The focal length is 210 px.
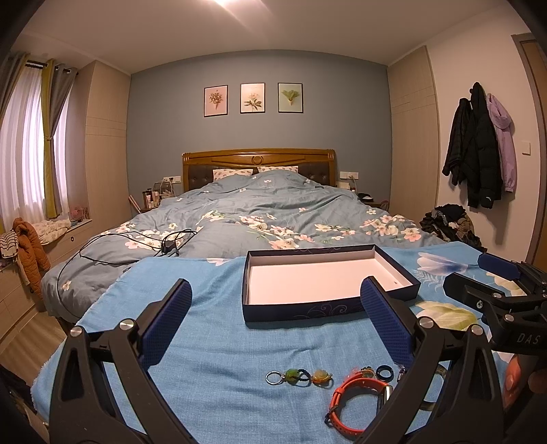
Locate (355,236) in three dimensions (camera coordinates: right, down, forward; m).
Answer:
(0.350, 0.071, 0.881)

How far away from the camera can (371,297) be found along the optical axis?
9.7 cm

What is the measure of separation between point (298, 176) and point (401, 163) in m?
1.370

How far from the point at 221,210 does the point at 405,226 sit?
92.3 cm

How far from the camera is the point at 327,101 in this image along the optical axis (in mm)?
2230

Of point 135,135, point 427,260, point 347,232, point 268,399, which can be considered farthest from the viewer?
point 135,135

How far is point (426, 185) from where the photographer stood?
1.816 metres

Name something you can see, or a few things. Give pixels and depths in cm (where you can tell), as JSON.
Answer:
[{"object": "black ring", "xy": [384, 370]}, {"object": "floral duvet", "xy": [273, 218], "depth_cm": 110.1}, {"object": "shallow dark-blue box", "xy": [297, 312], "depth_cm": 27.5}, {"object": "blue floral cloth", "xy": [212, 348], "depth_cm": 21.9}, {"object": "orange watch band", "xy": [355, 406]}]

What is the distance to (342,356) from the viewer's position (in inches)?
8.14

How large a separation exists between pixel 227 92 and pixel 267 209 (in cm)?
183.7

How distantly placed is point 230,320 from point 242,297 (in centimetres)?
4.0

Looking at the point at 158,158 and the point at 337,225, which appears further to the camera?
the point at 158,158

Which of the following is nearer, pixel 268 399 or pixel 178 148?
pixel 268 399

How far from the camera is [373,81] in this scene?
2135mm

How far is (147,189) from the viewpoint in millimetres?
2439

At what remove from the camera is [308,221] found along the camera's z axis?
1131 mm

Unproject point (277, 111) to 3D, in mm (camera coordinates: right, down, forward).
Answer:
(19, -1286, 2256)

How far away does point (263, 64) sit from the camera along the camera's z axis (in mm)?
2074
